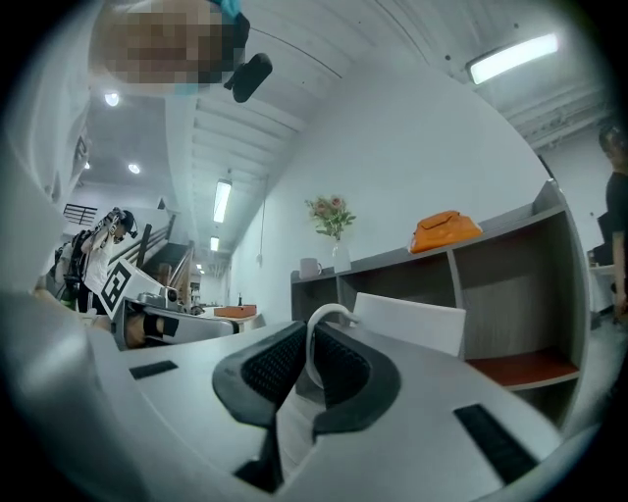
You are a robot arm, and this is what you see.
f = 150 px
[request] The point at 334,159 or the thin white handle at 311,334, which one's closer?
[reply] The thin white handle at 311,334
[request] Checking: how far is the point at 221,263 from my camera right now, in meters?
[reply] Roughly 4.075 m
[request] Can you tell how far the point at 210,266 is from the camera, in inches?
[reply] Roughly 157.6 in
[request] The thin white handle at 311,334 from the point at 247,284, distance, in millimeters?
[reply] Roughly 2210 mm
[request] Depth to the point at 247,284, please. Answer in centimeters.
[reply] Roughly 203.9 cm
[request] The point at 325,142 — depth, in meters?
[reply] Roughly 0.924 m
